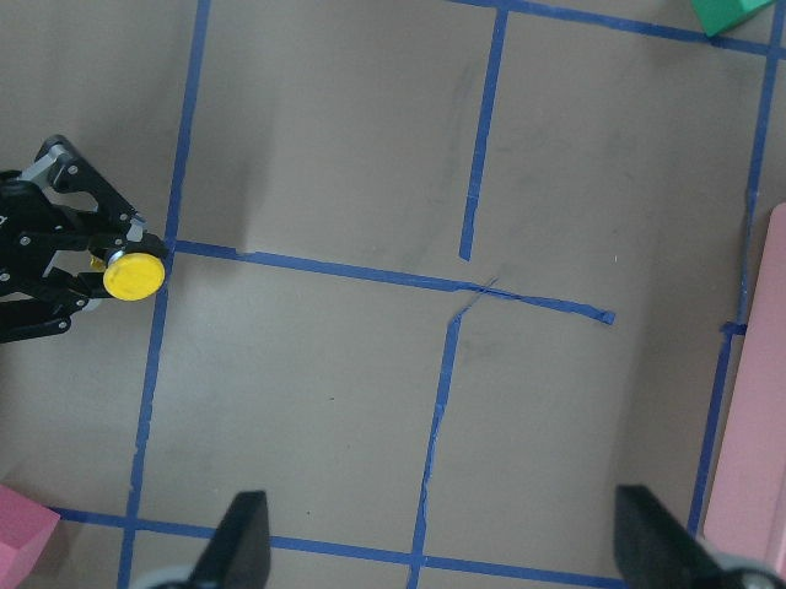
1. Please estimate the fingertips' distance from the pink cube located at (28, 524).
~43.1 cm
